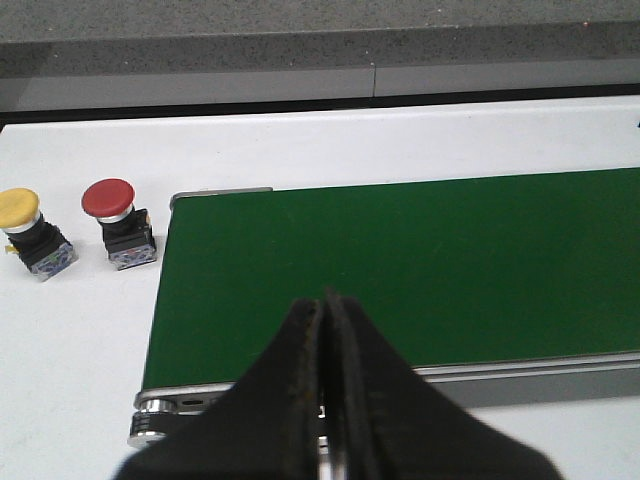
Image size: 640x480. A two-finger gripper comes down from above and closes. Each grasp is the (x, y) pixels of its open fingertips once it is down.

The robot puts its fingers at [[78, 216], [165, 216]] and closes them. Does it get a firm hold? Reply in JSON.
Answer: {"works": true}

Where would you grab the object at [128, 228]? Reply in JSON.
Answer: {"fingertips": [[83, 238], [156, 206]]}

